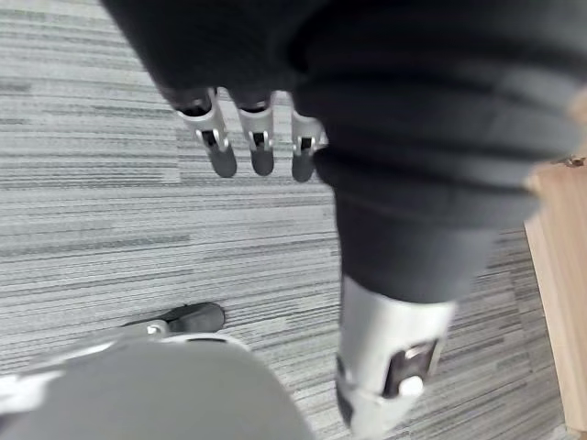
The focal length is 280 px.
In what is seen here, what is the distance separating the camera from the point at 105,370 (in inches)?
6.28

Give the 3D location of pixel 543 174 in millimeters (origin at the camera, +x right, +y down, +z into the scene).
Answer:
(825, -180, 940)

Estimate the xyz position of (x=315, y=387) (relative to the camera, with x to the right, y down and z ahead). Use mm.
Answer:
(31, 358, 621)

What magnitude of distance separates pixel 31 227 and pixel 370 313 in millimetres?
667

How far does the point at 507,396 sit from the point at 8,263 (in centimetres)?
125.3

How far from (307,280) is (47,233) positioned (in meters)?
0.52

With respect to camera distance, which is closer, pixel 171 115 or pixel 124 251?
pixel 124 251

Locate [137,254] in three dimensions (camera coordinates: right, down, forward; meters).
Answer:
(-0.324, 0.053, 0.549)

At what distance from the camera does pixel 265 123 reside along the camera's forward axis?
0.482 feet

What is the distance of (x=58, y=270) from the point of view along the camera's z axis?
504 millimetres

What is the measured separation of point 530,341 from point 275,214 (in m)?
0.92

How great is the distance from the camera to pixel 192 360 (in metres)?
0.19

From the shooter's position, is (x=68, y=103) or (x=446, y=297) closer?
(x=446, y=297)

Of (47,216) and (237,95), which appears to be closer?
(237,95)

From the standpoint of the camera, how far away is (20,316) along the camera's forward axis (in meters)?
0.47

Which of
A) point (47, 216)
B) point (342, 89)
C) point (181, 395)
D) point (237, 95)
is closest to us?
point (342, 89)

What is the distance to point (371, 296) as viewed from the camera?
0.07 m

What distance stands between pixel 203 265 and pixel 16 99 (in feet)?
1.55

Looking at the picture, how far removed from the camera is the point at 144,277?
21.53 inches

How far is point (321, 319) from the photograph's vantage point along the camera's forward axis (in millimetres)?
652

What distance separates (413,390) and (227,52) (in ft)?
0.32

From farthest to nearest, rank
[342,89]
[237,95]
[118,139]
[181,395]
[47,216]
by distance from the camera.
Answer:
[118,139]
[47,216]
[181,395]
[237,95]
[342,89]

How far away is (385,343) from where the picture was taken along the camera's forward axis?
0.232ft
